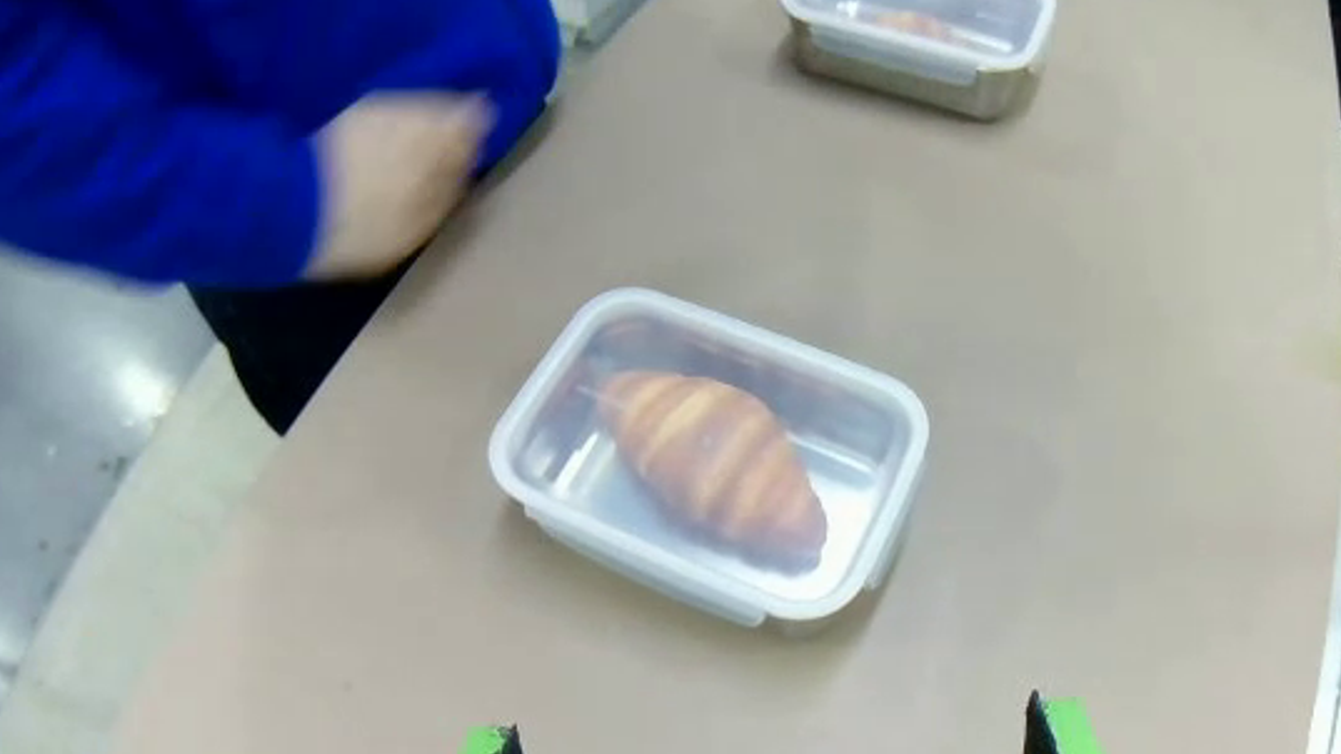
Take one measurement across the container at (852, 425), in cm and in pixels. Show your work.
True span ≈ 19.4 cm
Edge pixels: (522, 389), (900, 533)
Span in pixels = √((900 - 522)² + (533 - 389)²) = 404 px
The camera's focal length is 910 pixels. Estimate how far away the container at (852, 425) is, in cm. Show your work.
Depth = focal length × true span / span in pixels = 910 × 19.4 / 404 = 43.7 cm
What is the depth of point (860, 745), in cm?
40.8
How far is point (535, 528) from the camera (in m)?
0.466
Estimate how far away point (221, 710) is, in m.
0.417
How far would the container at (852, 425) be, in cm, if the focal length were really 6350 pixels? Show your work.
Depth = focal length × true span / span in pixels = 6350 × 19.4 / 404 = 304.9 cm
